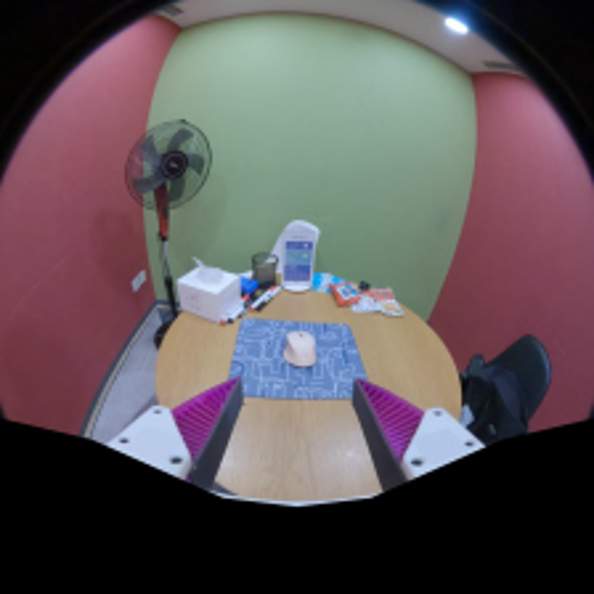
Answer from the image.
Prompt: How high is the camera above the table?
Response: 39.4 centimeters.

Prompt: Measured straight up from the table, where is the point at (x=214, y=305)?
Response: 5.5 centimeters.

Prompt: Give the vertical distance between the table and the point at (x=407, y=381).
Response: 0.0 centimeters.

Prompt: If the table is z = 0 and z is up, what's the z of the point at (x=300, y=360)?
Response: 2.3 centimeters.

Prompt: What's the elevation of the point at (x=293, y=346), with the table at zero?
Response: 4.4 centimeters.

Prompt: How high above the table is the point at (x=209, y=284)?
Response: 9.4 centimeters.

